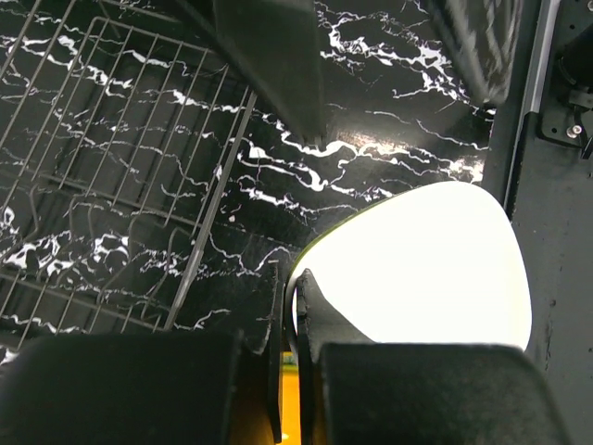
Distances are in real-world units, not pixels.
The distance from point <34, 125> to point <67, 76> is 6.8 centimeters.
Between point <98, 168> and point <565, 128>, the distance is 53.0 centimeters.
From where the picture was taken, point <34, 125> is about 40.9 centimeters away.
Between point <67, 76> and point <263, 46>, the more distant from the lens is point <67, 76>.
Looking through the camera, point <338, 203> is about 40.0 centimeters away.
The distance from the camera to point <565, 128> comes out to 41.1 centimeters.
Point <374, 115> lies at roughly 41.9 centimeters from the camera.
